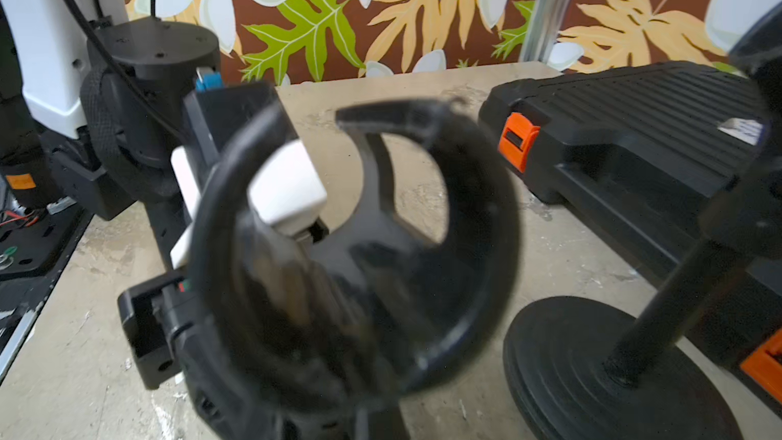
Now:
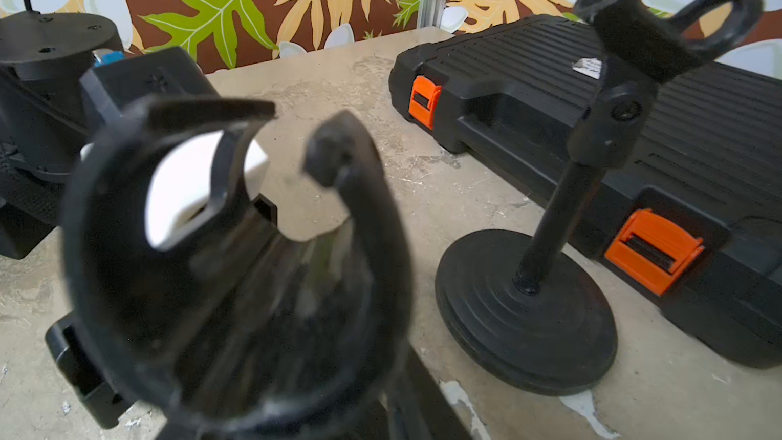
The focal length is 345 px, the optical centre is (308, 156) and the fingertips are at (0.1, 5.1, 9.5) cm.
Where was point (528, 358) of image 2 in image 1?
out of view
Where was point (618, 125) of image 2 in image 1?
[779, 205]
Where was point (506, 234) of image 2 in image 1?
[601, 308]
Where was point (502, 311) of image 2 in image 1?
[585, 397]
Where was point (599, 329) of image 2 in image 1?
out of view
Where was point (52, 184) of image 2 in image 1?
[143, 165]
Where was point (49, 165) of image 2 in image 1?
[145, 149]
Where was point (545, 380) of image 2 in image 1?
out of view
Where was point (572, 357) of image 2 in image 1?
out of view
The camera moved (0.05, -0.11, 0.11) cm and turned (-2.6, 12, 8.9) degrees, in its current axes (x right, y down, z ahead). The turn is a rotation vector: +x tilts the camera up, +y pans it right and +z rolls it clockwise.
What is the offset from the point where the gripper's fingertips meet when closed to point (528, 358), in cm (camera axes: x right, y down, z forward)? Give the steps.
Same point in image 1: out of view, so can't triangulate
Depth ≈ 20.8 cm
Right of the camera ≈ 13.3 cm
Down from the camera ≈ 11.4 cm
Offset = (right, down, depth) - fingertips = (13.3, 11.4, 20.8) - (0.1, 5.1, 9.5) = (13.2, 6.3, 11.3) cm
If I closed now, would that point be between the fingertips? no
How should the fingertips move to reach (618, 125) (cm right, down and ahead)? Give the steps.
Same point in image 1: (779, 205)
Lens distortion: small
With the camera's turn undone = (779, 205) rotated by (2.6, -12, -8.9) degrees = (616, 127)
Shift in x = 616 - 618 = -2 px, too small to triangulate
Depth ≈ 15.4 cm
Right of the camera = (x - centre x) * depth / focal length = (618 - 308) * 15.4 / 345 = 13.8 cm
Down from the camera = (y - centre y) * depth / focal length = (125 - 156) * 15.4 / 345 = -1.4 cm
Offset = (right, down, depth) - fingertips = (13.8, -1.4, 15.4) - (0.1, 5.1, 9.5) = (13.7, -6.5, 5.9) cm
If I closed now, would that point be between the fingertips? no
